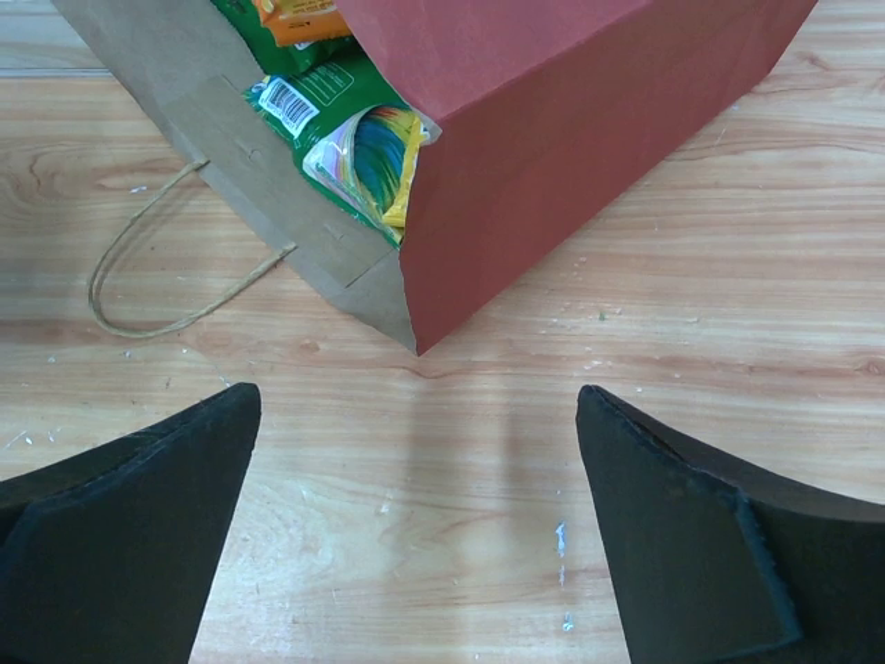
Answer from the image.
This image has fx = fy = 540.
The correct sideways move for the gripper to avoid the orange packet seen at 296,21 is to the right.
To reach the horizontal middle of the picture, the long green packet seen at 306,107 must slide right.
